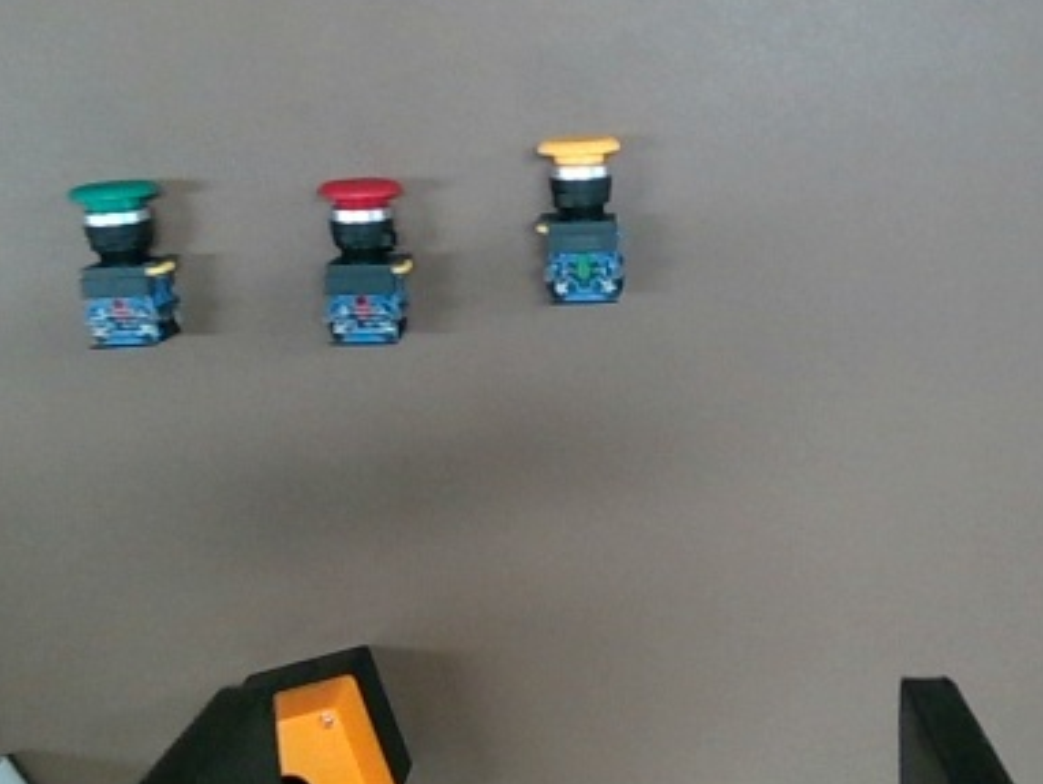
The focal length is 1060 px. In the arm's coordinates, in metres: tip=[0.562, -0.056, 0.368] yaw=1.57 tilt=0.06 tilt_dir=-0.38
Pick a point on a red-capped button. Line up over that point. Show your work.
Red-capped button: pixel (353, 195)
Where the gripper would land: (646, 307)
Gap right in the image ~ -0.133 m
Gap up in the image ~ 0.061 m
Image right, in the arm's axes = (cos(yaw), sin(yaw)) = (cos(1.57), sin(1.57)) = (0.001, 1.000)
Image up, in the arm's axes = (-sin(yaw), cos(yaw)) = (-1.000, 0.001)
Move = gap right * image right + gap up * image up = -0.133 * (0.001, 1.000) + 0.061 * (-1.000, 0.001) = (-0.061, -0.133) m
New position = tip + move = (0.562, -0.056) + (-0.061, -0.133) = (0.501, -0.189) m
Distance to move = sqrt((-0.061)**2 + (-0.133)**2) = 0.146 m
Lined up before the move (within 0.02 m)? 0.146 >= 0.02, so no
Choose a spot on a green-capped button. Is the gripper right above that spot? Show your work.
Green-capped button: pixel (110, 195)
Where the gripper would land: (646, 307)
Gap right in the image ~ -0.248 m
Gap up in the image ~ 0.063 m
Image right, in the arm's axes = (cos(yaw), sin(yaw)) = (cos(1.57), sin(1.57)) = (0.001, 1.000)
Image up, in the arm's axes = (-sin(yaw), cos(yaw)) = (-1.000, 0.001)
Move = gap right * image right + gap up * image up = -0.248 * (0.001, 1.000) + 0.063 * (-1.000, 0.001) = (-0.063, -0.248) m
New position = tip + move = (0.562, -0.056) + (-0.063, -0.248) = (0.499, -0.304) m
Distance to move = sqrt((-0.063)**2 + (-0.248)**2) = 0.256 m
Lined up (within 0.02 m)? 0.256 >= 0.02, so no
